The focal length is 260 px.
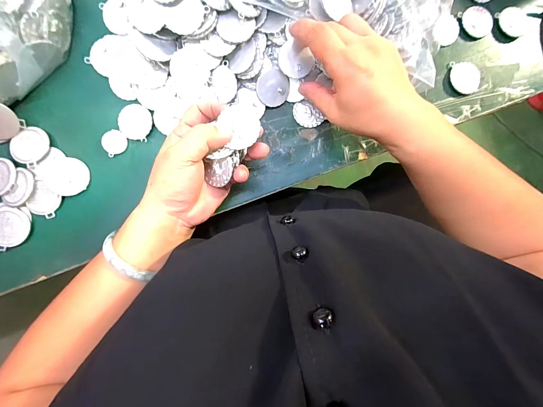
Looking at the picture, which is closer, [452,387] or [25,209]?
[452,387]

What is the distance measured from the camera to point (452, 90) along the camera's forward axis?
30.9cm

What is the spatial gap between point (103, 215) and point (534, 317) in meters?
0.360

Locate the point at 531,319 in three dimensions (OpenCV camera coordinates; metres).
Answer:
(0.139, 0.062, 0.140)

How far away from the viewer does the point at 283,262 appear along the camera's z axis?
0.556 feet

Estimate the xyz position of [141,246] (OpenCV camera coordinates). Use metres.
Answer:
(-0.110, 0.036, 0.223)

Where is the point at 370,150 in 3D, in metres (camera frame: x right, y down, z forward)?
(0.115, -0.062, 0.305)

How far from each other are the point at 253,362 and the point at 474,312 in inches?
4.67

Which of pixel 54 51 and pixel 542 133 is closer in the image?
pixel 54 51

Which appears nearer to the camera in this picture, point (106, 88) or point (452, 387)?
point (452, 387)

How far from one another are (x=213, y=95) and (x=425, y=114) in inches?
8.04

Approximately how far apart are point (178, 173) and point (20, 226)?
0.211m

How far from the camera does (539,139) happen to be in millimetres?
1080

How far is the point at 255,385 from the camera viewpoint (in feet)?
0.407

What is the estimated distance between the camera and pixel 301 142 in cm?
30.1

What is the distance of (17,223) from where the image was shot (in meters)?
0.278

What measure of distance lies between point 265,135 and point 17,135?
0.264 meters

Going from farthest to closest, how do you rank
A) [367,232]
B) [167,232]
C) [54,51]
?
[54,51] → [167,232] → [367,232]

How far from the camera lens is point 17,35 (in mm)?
239

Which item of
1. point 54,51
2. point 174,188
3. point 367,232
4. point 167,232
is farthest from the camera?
point 54,51

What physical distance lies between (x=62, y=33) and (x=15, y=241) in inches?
8.79

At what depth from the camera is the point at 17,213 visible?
0.277 metres

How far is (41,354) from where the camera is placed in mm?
210
